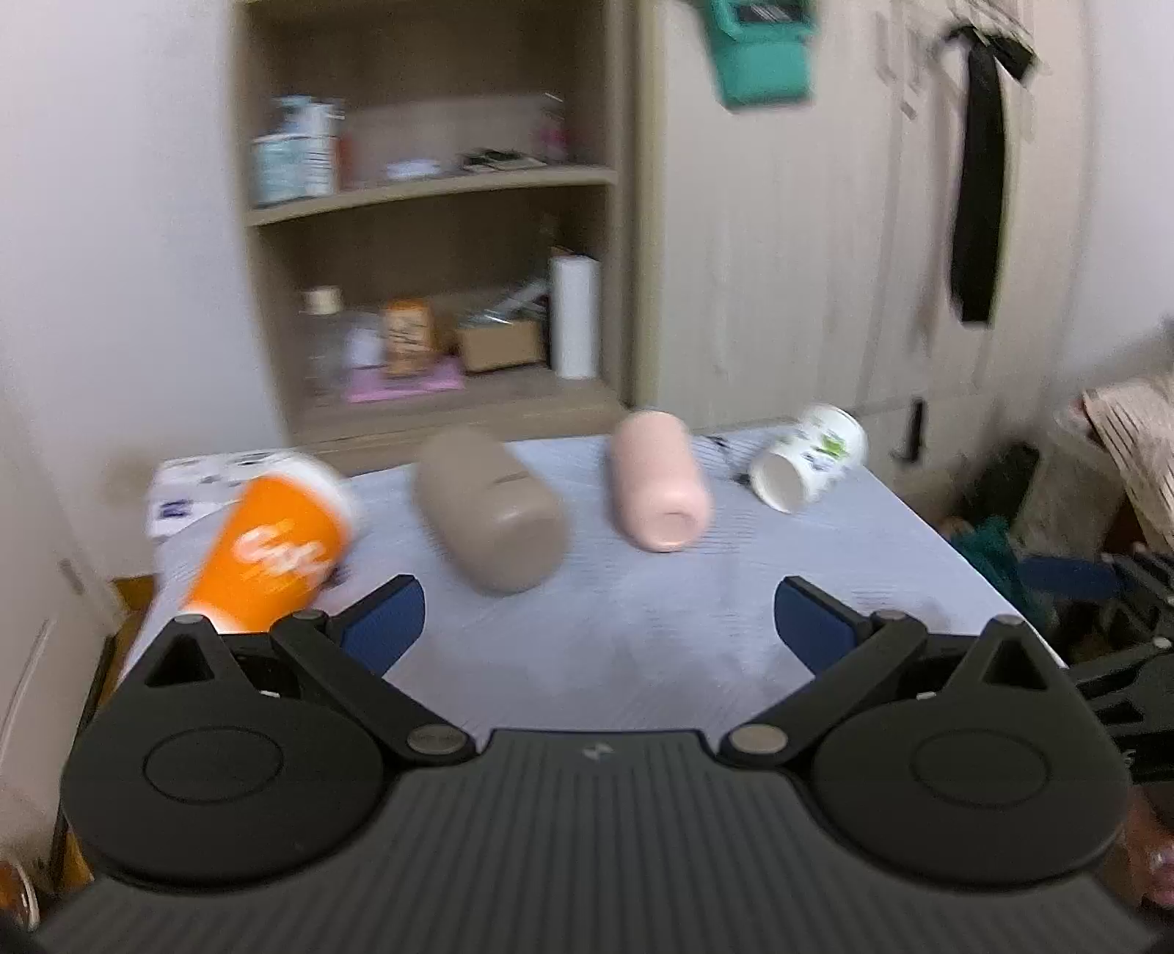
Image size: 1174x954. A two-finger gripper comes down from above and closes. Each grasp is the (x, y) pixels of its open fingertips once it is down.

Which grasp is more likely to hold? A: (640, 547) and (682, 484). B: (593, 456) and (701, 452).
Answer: B

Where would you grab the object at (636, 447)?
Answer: [[597, 478], [712, 482]]

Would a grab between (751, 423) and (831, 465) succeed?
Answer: No

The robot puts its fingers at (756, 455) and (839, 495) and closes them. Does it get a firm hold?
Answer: Yes

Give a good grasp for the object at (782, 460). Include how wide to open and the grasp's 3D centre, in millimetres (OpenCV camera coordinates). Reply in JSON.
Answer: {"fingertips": [[771, 437], [854, 483]], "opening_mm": 86, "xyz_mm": [177, 5, 421]}

